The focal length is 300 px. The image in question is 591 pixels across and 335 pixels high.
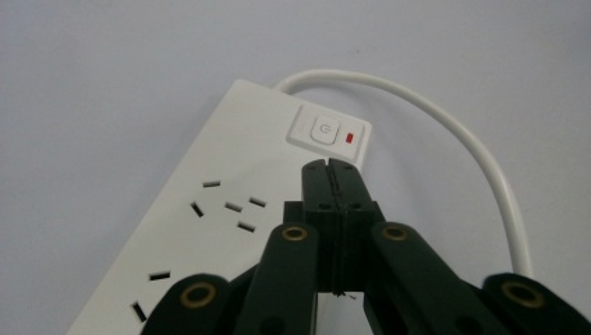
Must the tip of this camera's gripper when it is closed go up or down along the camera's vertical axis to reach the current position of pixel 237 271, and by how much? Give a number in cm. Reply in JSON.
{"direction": "down", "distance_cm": 3.5}

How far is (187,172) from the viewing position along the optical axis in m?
0.143

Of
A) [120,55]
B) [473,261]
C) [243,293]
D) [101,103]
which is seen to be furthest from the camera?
[120,55]

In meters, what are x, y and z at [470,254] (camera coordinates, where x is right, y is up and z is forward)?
(0.095, -0.047, 0.164)

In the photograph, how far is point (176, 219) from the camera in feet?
0.429

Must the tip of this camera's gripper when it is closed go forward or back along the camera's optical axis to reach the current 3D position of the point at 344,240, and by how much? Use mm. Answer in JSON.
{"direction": "back", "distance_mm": 35}

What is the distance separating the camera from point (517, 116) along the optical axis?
22.3 centimetres

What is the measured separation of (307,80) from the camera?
8.22 inches

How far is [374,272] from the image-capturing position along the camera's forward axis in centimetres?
7.2

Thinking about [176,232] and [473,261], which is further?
[473,261]

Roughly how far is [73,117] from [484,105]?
27.9 centimetres

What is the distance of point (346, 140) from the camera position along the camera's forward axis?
6.34 inches

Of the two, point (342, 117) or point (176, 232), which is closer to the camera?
point (176, 232)

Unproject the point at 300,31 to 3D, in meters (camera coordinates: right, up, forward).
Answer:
(0.004, 0.111, 0.246)

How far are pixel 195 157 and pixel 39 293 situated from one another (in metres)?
0.089

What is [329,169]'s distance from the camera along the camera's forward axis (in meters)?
0.103

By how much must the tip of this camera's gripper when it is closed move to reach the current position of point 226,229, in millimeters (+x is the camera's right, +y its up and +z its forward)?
(-40, -19, 17)

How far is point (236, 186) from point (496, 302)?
0.359 ft

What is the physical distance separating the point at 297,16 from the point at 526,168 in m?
0.207

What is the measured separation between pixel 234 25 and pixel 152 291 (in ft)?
0.669

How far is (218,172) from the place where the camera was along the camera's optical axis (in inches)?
5.69

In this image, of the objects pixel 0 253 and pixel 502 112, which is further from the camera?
pixel 502 112

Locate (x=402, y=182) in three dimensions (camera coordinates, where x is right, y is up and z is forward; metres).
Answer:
(0.064, -0.009, 0.183)

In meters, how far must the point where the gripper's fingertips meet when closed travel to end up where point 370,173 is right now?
0.078

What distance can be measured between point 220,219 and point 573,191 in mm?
220

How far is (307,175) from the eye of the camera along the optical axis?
0.096 metres

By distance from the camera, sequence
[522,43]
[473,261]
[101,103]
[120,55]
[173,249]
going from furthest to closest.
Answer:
1. [522,43]
2. [120,55]
3. [101,103]
4. [473,261]
5. [173,249]
